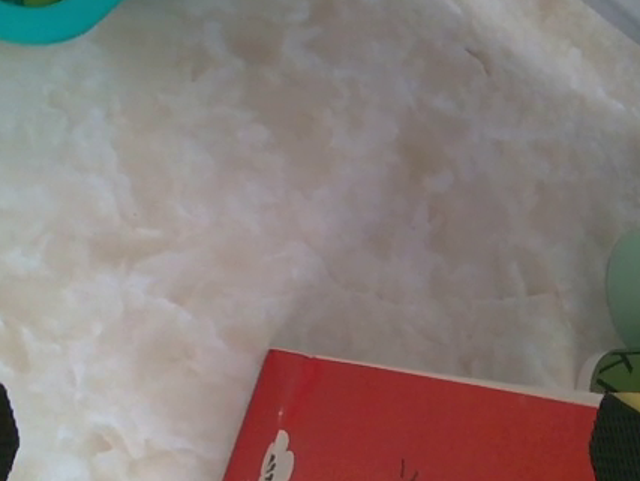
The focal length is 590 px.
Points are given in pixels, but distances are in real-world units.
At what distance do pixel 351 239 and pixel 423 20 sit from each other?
172 mm

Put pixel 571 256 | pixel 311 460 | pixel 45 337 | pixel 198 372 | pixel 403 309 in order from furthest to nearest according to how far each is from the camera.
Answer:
pixel 571 256 > pixel 403 309 > pixel 198 372 > pixel 45 337 > pixel 311 460

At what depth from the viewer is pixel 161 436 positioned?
12.00 inches

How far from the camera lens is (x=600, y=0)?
51.0 cm

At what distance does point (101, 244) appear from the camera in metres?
0.302

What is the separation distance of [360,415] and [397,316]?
16.6 cm

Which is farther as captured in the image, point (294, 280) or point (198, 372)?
point (294, 280)

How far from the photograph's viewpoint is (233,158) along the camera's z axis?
13.36 inches

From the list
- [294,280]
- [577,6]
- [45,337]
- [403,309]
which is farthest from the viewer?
[577,6]

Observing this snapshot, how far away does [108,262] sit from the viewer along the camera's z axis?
0.993 ft

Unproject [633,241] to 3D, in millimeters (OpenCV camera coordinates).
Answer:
(242, 1, 462)

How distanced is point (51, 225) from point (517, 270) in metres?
0.307

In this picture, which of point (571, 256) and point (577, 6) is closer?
point (571, 256)

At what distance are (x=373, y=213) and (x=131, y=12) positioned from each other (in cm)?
18.8

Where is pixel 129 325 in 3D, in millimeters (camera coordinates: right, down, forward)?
(-98, 44, 304)

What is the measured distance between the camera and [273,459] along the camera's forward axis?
10.43 inches

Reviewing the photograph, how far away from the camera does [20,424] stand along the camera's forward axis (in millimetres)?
277

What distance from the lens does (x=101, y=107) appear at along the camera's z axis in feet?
1.015

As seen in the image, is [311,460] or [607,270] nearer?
[311,460]

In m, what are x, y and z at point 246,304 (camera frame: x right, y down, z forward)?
(-0.041, 0.036, 0.333)

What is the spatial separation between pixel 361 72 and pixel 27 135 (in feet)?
0.684

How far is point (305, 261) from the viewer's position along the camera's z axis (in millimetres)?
352

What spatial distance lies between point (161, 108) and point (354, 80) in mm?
130
